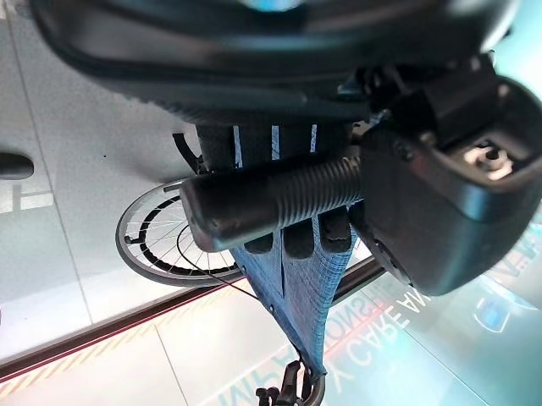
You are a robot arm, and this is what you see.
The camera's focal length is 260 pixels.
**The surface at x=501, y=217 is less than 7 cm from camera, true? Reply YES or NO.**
YES

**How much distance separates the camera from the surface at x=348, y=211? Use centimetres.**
11.3 cm

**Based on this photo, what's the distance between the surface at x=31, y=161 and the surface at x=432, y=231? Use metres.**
0.837 m

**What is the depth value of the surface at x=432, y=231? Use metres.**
0.062 m

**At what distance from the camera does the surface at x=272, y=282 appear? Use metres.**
0.343 m

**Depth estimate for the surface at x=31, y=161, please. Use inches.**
23.7 in

